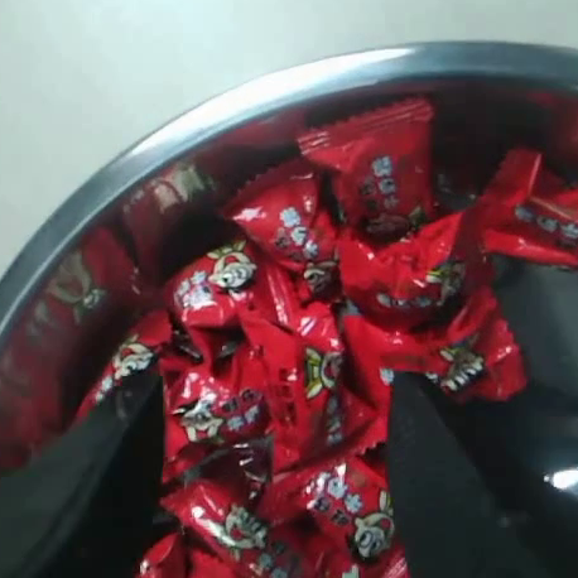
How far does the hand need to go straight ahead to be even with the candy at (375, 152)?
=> ~3.0 cm
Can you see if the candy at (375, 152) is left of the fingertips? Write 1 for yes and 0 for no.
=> 0
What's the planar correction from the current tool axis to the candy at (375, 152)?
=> right 2.1 cm, then up 4.5 cm
